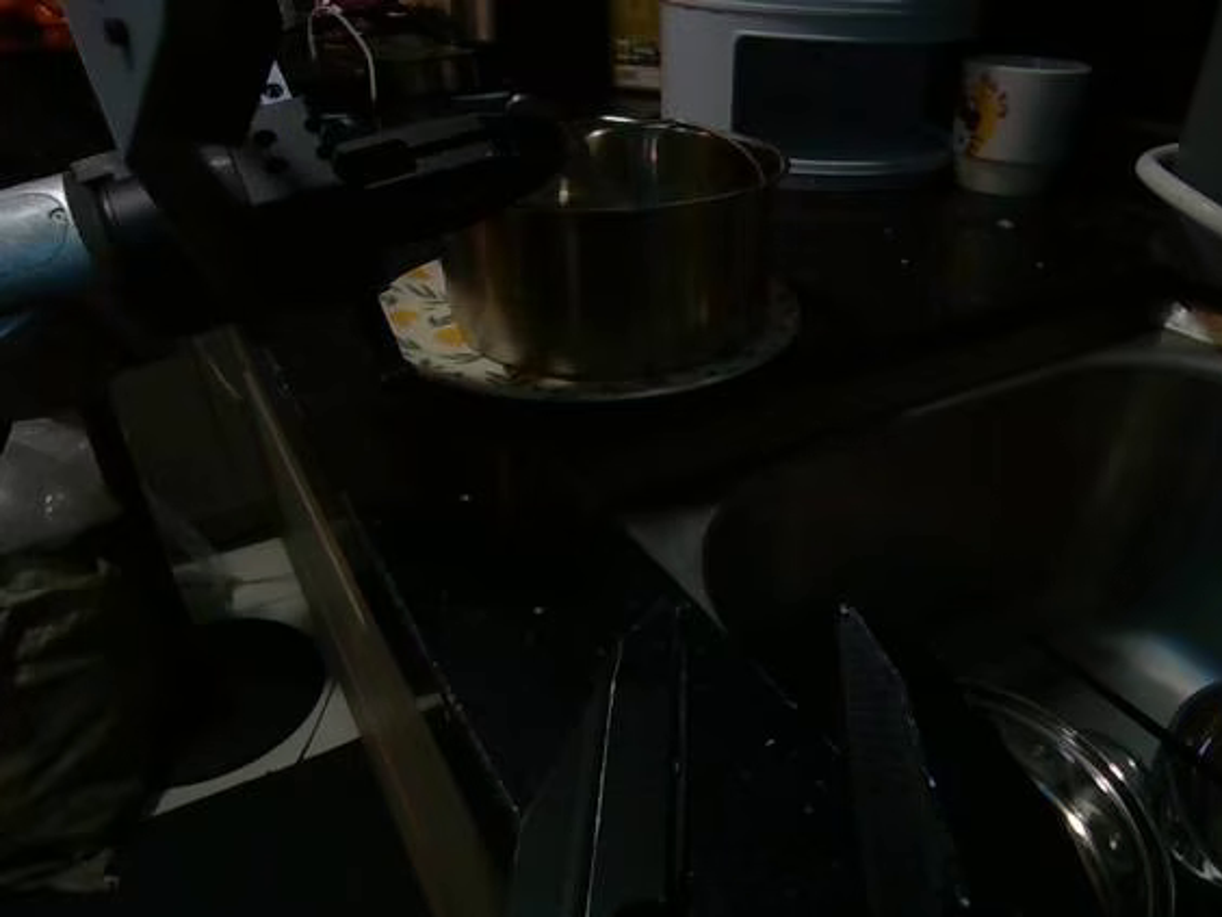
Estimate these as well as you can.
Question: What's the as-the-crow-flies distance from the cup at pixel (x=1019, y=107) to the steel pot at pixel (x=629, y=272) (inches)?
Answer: It's about 16 in.

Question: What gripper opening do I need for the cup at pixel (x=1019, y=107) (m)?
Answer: Around 0.08 m across.

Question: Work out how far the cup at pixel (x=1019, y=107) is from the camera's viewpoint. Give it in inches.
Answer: It's 23 in away.

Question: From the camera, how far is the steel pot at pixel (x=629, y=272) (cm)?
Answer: About 32 cm.

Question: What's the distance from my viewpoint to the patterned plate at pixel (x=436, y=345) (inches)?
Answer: 14 in, roughly.

